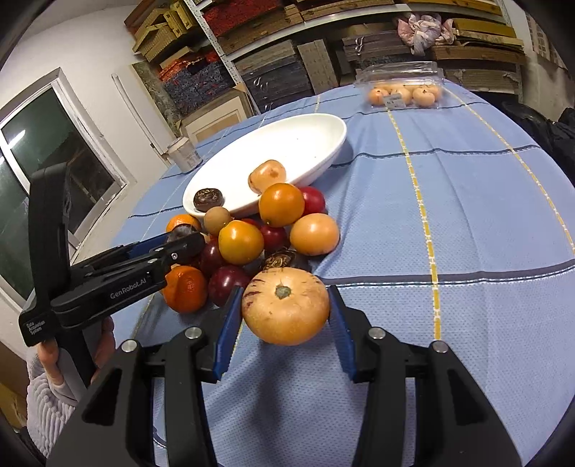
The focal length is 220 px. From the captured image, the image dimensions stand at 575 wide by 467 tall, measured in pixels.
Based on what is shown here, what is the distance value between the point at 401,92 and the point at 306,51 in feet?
3.465

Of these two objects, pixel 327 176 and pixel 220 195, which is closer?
pixel 327 176

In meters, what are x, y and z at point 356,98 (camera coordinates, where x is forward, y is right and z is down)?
(0.409, 0.164, -0.310)

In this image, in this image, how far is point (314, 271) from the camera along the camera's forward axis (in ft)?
0.581

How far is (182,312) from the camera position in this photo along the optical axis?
181 millimetres

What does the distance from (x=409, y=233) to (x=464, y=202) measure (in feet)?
0.223

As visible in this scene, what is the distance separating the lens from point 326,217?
6.84 inches

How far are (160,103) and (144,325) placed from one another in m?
1.763

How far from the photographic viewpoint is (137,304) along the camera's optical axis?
25.0cm

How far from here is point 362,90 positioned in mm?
432

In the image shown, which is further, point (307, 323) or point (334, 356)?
point (334, 356)

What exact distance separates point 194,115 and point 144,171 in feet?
1.781

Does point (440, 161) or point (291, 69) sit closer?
point (440, 161)

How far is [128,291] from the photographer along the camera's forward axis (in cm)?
10.5

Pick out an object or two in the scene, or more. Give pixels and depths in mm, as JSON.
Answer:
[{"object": "streaked pale melon-like fruit", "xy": [286, 311], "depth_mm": 99}]

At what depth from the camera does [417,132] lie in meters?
0.242

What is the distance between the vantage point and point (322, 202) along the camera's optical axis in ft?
0.665

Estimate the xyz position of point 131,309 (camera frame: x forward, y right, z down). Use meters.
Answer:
(0.247, -0.218, 0.105)
